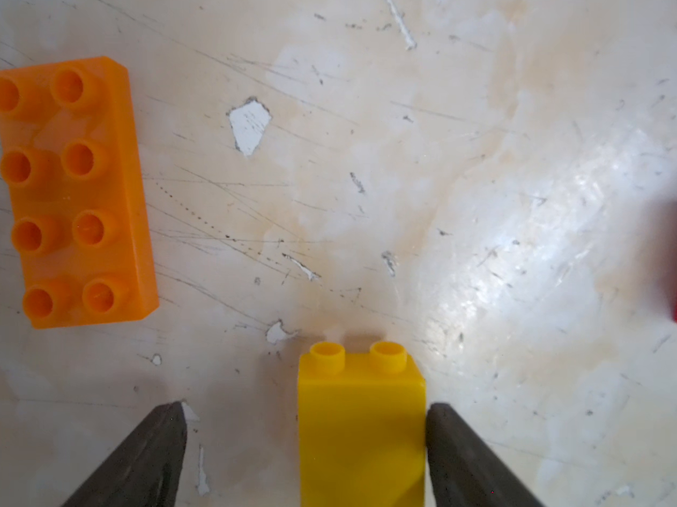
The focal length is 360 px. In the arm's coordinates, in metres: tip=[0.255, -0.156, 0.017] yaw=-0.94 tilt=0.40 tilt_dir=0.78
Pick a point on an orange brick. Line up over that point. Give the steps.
Orange brick: pixel (74, 193)
Where the gripper would land: (297, 424)
Offset right in the picture ~ -0.056 m
Offset up in the picture ~ 0.058 m
Picture right, in the arm's axes = (cos(yaw), sin(yaw)) = (cos(-0.94), sin(-0.94)) = (0.590, -0.808)
Picture up, in the arm's axes = (-sin(yaw), cos(yaw)) = (0.808, 0.590)
Move = offset right * picture right + offset up * picture up = -0.056 * (0.590, -0.808) + 0.058 * (0.808, 0.590) = (0.014, 0.079) m
New position = tip + move = (0.255, -0.156) + (0.014, 0.079) = (0.269, -0.077) m
Distance to move = sqrt(0.014**2 + 0.079**2) = 0.080 m
Lined up before moving (within 0.02 m)? 0.080 >= 0.02, so no
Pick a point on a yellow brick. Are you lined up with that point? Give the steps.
Yellow brick: pixel (362, 443)
Where the gripper would land: (297, 424)
Offset right in the picture ~ 0.016 m
Offset up in the picture ~ 0.000 m
Picture right, in the arm's axes = (cos(yaw), sin(yaw)) = (cos(-0.94), sin(-0.94)) = (0.590, -0.808)
Picture up, in the arm's axes = (-sin(yaw), cos(yaw)) = (0.808, 0.590)
Move = offset right * picture right + offset up * picture up = 0.016 * (0.590, -0.808) + 0.000 * (0.808, 0.590) = (0.009, -0.013) m
New position = tip + move = (0.255, -0.156) + (0.009, -0.013) = (0.264, -0.169) m
Distance to move = sqrt(0.009**2 + (-0.013)**2) = 0.016 m
Lined up (within 0.02 m)? 0.016 < 0.02, so yes
